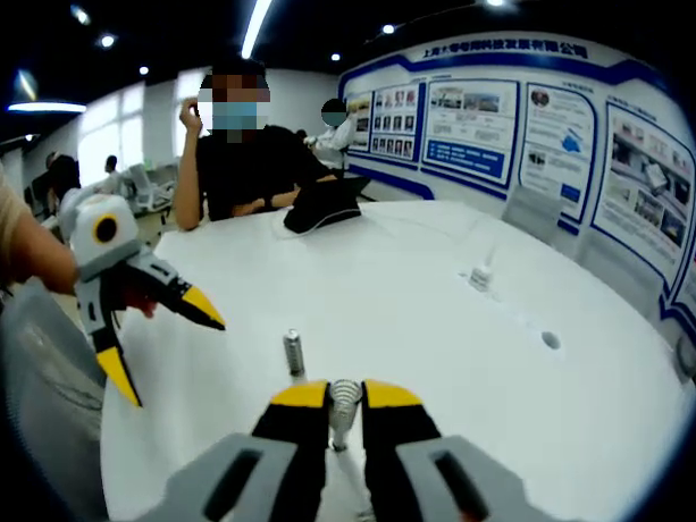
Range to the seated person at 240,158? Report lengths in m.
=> ~0.577 m.
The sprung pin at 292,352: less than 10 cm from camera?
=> No.
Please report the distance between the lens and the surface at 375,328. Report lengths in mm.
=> ~287 mm.
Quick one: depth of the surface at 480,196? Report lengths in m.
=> ~1.997 m.
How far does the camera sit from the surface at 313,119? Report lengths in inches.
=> ~158.9 in.
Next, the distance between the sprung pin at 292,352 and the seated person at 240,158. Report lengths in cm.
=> ~58.6 cm.
